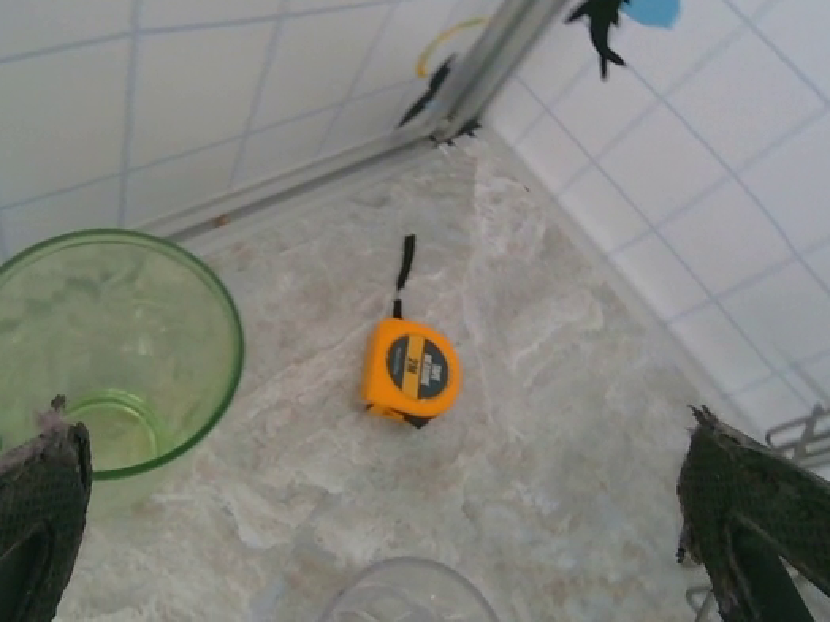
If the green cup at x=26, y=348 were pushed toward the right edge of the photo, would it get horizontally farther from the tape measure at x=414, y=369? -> no
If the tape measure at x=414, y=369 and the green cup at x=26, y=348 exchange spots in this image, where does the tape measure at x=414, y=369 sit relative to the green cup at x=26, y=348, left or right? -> left
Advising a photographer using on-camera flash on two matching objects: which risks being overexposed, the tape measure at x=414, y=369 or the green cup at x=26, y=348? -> the green cup
